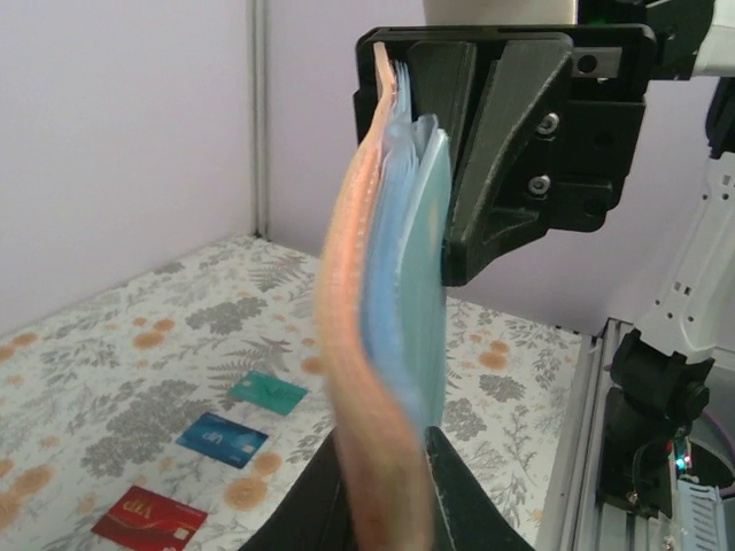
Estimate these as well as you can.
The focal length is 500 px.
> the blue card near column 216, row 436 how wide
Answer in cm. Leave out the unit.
4.5
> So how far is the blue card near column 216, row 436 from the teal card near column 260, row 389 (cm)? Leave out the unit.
8.8
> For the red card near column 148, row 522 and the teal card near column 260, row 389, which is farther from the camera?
teal card
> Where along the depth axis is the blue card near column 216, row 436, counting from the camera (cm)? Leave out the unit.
54.2
